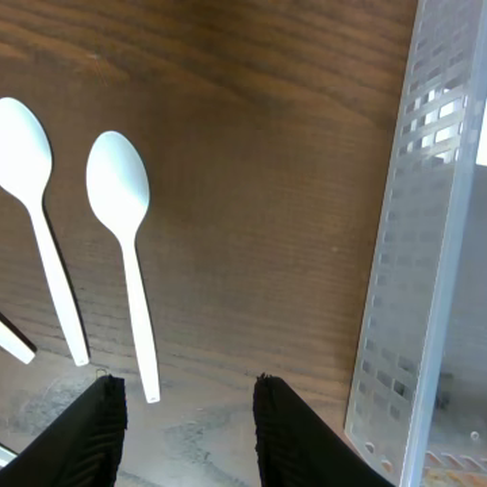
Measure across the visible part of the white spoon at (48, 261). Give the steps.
Real span ≈ 17.0 cm
Endpoints: (2, 98), (78, 364)
Span in the image = √((78 − 2)² + (364 − 98)²) = 277 px
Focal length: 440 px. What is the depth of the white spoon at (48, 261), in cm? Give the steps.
Distance from the camera = focal length × real span / span in the image = 440 × 17.0 / 277 = 27.0 cm
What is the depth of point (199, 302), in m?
0.279
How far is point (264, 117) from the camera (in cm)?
28.3
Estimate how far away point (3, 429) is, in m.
0.269
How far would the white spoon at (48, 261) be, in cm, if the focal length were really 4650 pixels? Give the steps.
Distance from the camera = focal length × real span / span in the image = 4650 × 17.0 / 277 = 285.4 cm
